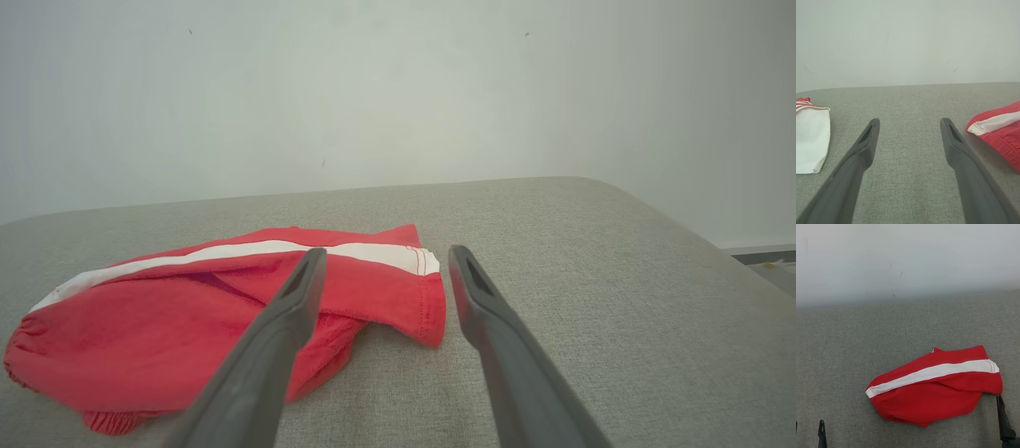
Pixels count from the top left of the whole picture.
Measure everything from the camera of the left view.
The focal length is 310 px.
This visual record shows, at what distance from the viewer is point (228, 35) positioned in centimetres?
51.0

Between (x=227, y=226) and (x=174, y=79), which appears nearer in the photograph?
(x=227, y=226)

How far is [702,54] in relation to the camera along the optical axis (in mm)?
530

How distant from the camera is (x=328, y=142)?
0.604m

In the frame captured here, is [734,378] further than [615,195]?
No

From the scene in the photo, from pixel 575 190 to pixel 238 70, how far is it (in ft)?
1.977

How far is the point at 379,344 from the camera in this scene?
0.695 feet

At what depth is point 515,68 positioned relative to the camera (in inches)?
21.46

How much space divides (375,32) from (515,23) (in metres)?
0.242

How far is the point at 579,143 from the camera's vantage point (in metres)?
0.612

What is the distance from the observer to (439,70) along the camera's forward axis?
0.545 meters

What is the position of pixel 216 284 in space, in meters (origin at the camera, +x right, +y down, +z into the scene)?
(-0.124, 0.024, 0.203)

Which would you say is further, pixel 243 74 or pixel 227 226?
pixel 243 74

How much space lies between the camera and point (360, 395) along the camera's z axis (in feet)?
0.606

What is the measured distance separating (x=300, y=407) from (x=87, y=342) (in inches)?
5.46

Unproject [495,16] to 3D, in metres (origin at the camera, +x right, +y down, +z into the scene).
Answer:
(0.162, -0.393, 0.505)

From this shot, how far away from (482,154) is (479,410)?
0.543m

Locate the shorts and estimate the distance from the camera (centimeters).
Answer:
[218,311], 18.6 centimeters
